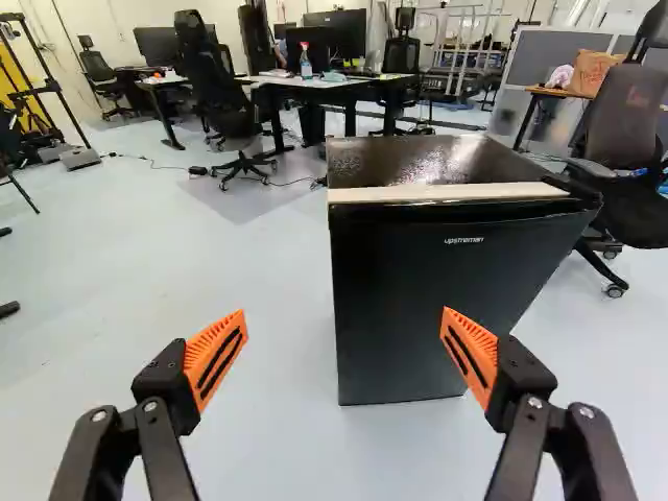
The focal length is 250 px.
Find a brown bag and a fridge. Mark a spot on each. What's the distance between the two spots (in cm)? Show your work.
Brown bag: at (594, 73), depth ≈ 192.6 cm
Fridge: at (418, 303), depth ≈ 54.4 cm
Offset across the image ≈ 247.9 cm
Depth offset = 192.6 - 54.4 = 138.2 cm
Total distance = sqrt(offset across the image^2 + depth offset^2) = sqrt(247.9^2 + 138.2^2) = 283.8 cm
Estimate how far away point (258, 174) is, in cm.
232.0
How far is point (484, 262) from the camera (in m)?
0.48
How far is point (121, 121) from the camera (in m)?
4.50
